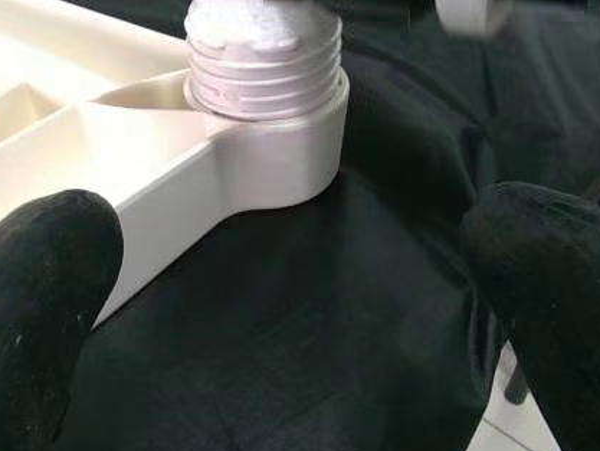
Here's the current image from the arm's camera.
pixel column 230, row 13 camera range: 157mm
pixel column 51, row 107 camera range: 187mm
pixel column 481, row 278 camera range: 100mm
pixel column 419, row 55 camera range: 253mm
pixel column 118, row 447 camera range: 133mm
